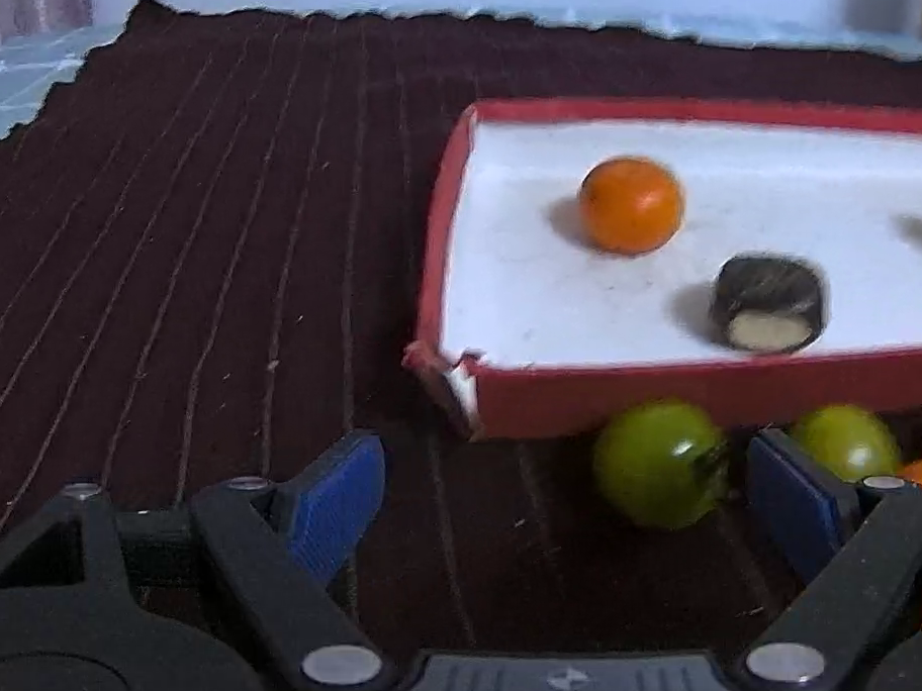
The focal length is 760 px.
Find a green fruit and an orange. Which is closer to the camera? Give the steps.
Green fruit: at (660, 457), depth ~ 17.9 cm
Orange: at (632, 202), depth ~ 29.4 cm
Depths: 17.9 < 29.4
Closer to the camera: green fruit
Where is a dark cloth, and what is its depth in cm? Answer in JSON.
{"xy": [166, 288], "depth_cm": 27.1}
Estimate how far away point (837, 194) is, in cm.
36.2
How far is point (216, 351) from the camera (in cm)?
24.1
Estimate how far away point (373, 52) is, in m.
0.54
